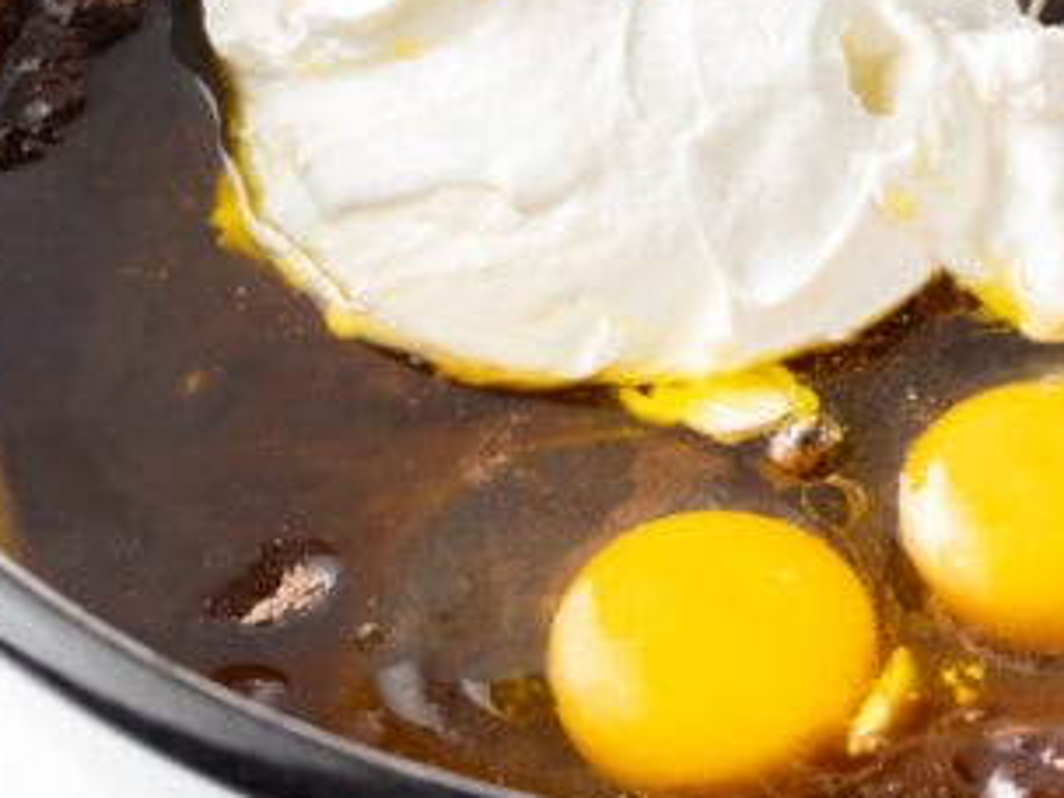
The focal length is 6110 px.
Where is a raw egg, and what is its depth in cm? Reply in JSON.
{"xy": [708, 652], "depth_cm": 70.3}
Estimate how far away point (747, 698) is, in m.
0.701
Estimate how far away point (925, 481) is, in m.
0.723
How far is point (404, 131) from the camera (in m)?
0.740
